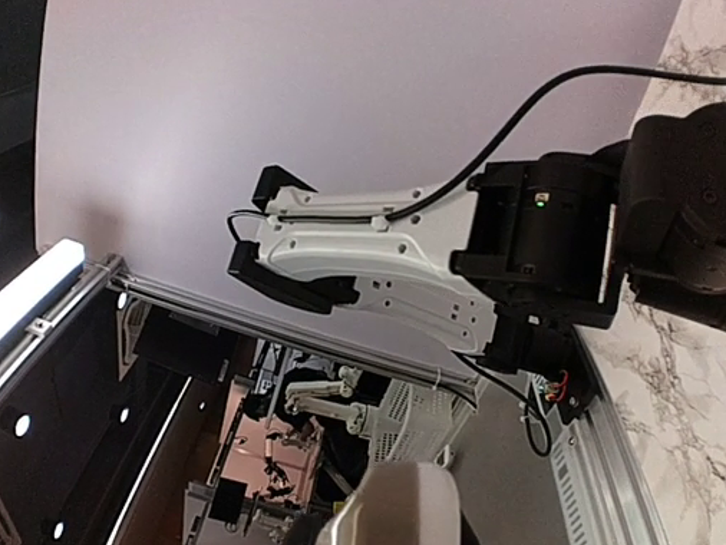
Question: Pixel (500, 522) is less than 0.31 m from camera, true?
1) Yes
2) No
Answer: 2) No

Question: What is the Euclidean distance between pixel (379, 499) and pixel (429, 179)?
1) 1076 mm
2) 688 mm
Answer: 2) 688 mm

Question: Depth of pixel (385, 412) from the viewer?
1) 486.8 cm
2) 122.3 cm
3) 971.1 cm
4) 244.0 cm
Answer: 2) 122.3 cm

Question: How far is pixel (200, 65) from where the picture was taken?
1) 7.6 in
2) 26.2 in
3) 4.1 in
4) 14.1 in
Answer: 2) 26.2 in

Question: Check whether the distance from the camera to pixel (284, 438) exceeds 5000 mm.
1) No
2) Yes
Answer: 1) No

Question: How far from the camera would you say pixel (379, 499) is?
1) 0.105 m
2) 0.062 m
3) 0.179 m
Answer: 2) 0.062 m

